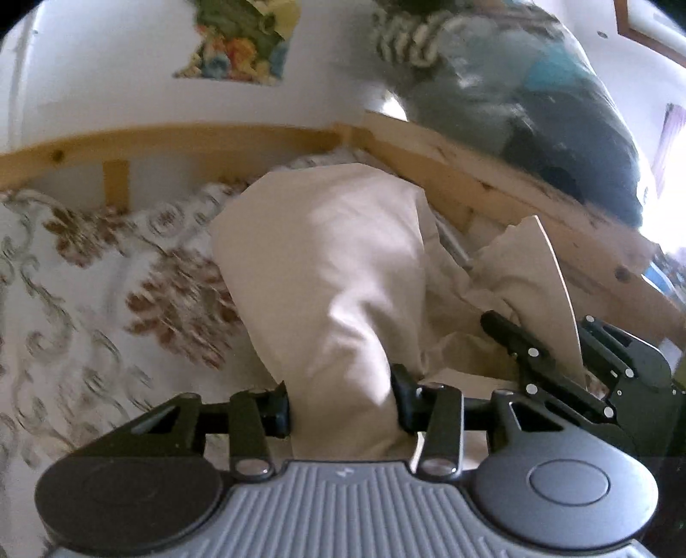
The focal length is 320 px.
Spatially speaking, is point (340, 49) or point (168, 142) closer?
point (168, 142)

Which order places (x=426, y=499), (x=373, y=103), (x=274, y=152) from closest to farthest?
1. (x=426, y=499)
2. (x=274, y=152)
3. (x=373, y=103)

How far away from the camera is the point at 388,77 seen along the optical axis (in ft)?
1.87

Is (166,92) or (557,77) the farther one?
(166,92)

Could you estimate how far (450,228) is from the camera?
1.846 feet

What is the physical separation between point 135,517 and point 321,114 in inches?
31.30

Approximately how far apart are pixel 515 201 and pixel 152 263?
58.8 cm

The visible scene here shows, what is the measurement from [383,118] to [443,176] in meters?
0.23

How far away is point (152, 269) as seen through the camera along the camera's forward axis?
0.36m

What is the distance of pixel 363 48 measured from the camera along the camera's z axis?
2.031 feet

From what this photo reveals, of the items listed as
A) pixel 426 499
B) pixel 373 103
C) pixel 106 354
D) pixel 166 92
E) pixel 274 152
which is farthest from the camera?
pixel 373 103

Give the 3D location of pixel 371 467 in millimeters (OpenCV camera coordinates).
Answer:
(5, 35, 59)

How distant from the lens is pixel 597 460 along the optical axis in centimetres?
4.7

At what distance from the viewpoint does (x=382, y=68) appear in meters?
0.56

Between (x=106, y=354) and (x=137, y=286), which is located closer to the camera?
(x=106, y=354)

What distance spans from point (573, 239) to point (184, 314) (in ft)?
1.93

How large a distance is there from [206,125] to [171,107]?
86 mm

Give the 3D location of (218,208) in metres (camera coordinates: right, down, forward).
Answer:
(-0.213, -0.147, 0.486)

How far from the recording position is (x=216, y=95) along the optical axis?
19.24 inches

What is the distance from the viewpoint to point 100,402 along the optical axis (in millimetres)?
218

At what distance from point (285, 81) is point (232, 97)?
0.418ft

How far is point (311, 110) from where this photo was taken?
0.65 meters

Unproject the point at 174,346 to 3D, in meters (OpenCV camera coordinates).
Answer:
(-0.185, 0.053, 0.305)
